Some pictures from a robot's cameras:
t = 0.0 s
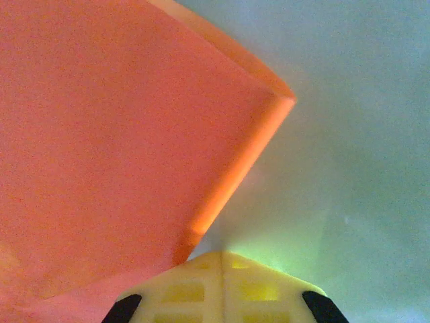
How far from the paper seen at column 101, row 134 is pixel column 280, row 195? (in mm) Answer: 57 mm
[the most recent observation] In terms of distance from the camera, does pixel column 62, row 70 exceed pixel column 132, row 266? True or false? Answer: false
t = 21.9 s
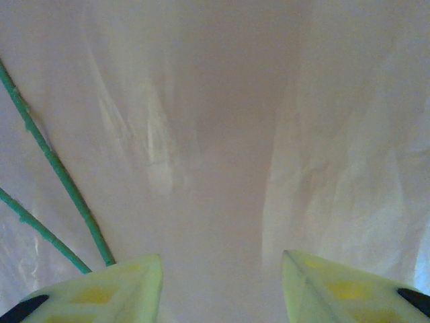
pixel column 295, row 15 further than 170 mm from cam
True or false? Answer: false
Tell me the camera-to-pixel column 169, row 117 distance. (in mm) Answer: 139 mm
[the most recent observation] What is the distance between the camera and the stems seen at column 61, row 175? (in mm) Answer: 171 mm
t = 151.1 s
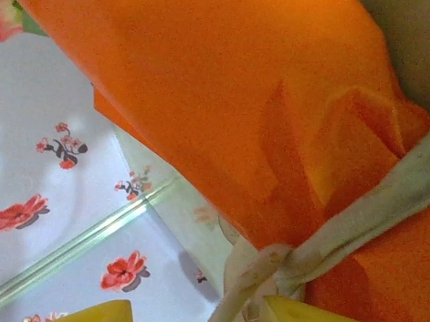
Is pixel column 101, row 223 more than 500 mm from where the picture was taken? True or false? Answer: true
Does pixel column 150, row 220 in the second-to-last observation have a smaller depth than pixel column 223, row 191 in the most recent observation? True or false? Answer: false
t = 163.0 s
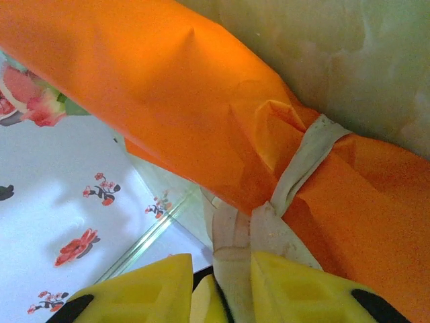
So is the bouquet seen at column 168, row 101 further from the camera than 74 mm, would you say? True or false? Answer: true
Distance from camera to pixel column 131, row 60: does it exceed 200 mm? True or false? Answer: false
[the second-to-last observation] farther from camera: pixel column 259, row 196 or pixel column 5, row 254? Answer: pixel column 5, row 254
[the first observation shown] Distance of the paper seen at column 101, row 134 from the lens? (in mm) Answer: 80 mm
